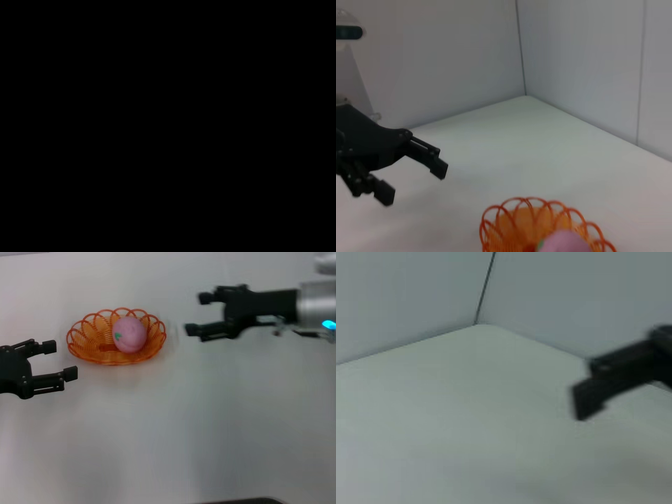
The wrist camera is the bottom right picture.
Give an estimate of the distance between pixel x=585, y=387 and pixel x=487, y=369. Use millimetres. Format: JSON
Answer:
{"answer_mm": 359}
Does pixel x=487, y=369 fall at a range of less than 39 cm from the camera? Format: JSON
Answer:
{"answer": false}
